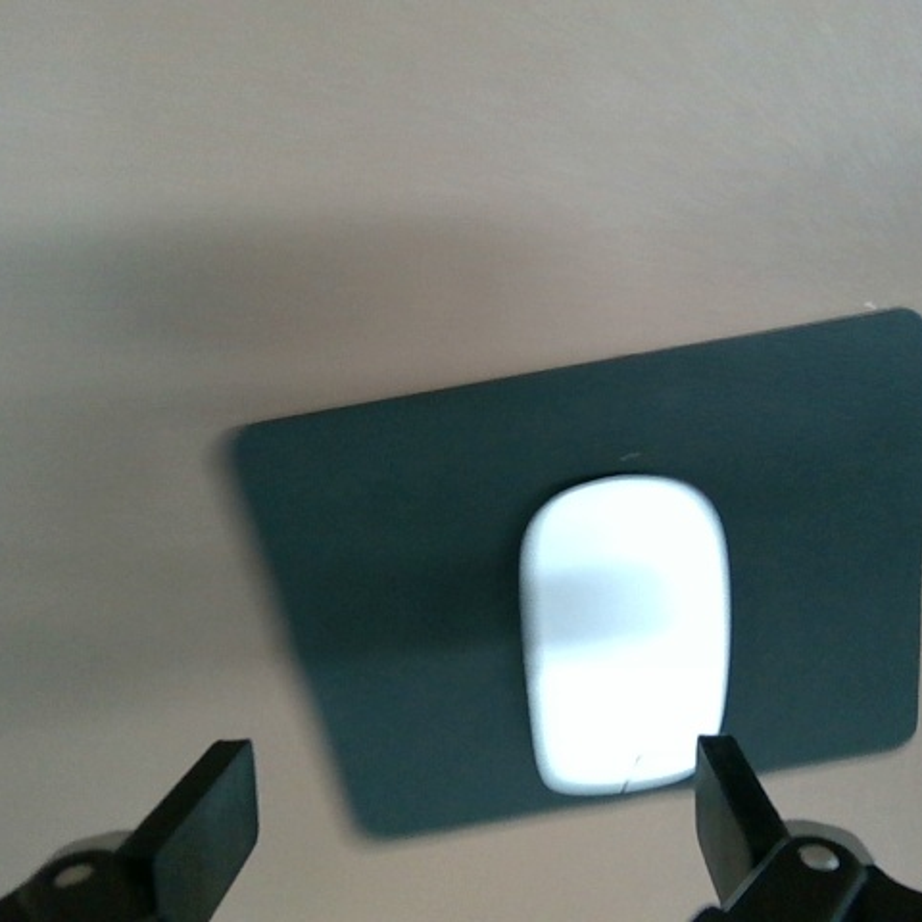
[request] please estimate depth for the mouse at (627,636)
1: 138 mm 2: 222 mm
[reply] 2
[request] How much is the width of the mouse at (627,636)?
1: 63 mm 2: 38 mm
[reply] 1
